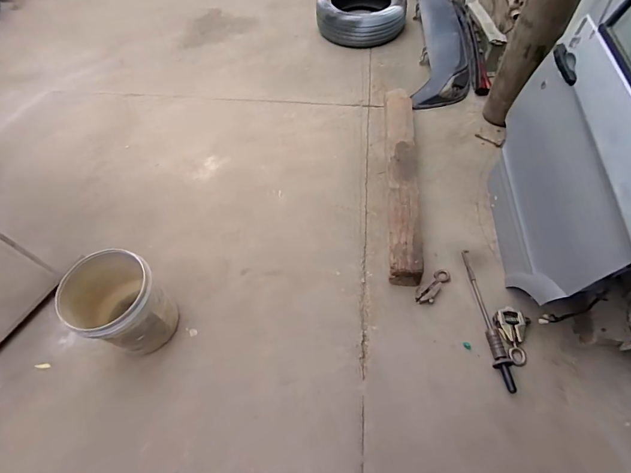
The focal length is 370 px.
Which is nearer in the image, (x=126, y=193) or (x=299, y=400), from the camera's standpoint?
(x=299, y=400)

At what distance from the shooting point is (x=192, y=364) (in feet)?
4.67

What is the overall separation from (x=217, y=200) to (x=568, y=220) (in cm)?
151.8

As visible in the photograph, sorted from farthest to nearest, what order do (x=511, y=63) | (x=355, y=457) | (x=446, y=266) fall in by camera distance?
1. (x=511, y=63)
2. (x=446, y=266)
3. (x=355, y=457)

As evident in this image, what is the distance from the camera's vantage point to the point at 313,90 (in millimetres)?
2233

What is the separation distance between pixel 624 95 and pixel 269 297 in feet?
4.71

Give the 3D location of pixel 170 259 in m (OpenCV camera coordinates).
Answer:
(-0.647, 0.103, 1.644)

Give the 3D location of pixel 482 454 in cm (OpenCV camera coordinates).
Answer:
(56.7, 74.4, 125.3)

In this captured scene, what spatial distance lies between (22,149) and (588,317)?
8.960 feet

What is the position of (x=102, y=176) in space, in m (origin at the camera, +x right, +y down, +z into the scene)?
(-1.091, -0.305, 1.884)

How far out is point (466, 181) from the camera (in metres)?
1.86

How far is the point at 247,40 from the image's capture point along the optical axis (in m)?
2.50

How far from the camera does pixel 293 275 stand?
166.6 centimetres

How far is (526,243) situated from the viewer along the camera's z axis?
4.782ft

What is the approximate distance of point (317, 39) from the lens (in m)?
2.52

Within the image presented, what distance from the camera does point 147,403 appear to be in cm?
137.8

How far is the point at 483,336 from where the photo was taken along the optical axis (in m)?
1.44

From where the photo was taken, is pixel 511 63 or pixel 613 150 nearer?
pixel 613 150

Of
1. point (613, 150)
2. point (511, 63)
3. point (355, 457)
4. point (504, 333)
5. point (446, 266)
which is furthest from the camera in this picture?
point (511, 63)

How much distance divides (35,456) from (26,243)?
818mm

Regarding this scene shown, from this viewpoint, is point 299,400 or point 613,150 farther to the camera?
point 299,400

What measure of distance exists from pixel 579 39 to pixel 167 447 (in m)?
2.10

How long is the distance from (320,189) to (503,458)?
1.32 m
